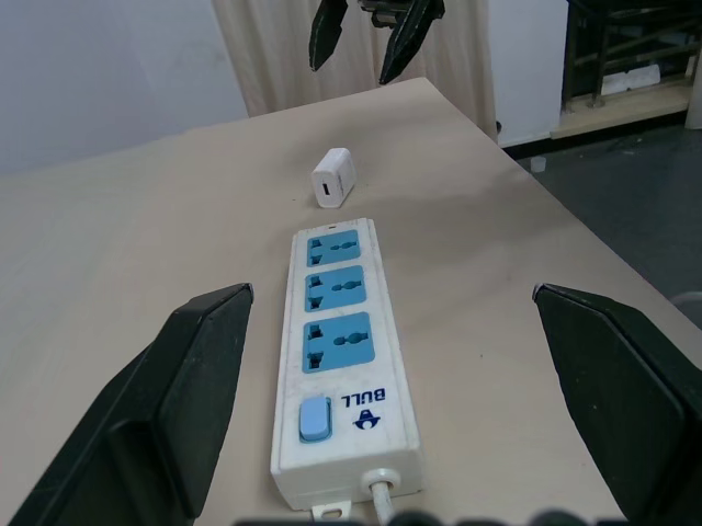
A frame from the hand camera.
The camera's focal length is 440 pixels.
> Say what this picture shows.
A white power strip with blue sockets and a small white charger lie on a pale tabletop, with black gripper jaws at the left and right edges.
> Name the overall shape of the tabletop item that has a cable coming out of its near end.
a long rectangular bar
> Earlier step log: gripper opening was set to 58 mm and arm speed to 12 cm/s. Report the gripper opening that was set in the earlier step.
58 mm
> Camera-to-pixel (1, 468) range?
Roughly 226 mm.
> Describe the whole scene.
A white power strip with three blue socket panels and a blue switch lies on a light beige table, with a small white plug-in charger just beyond its far end. Black gripper jaws come in from both sides, and another dark two-fingered gripper hangs at the top. Behind the table are a pale wall, a cream curtain and a dark floor with a metal rack at the right.
